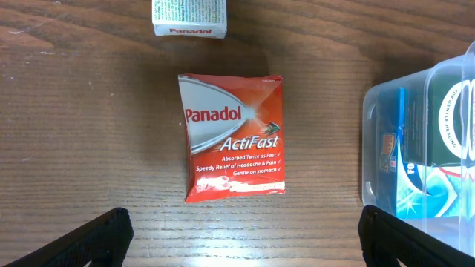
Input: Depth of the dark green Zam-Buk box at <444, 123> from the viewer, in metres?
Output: 0.16 metres
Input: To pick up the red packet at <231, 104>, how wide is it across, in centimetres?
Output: 6 centimetres
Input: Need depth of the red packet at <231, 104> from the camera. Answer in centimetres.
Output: 15 centimetres
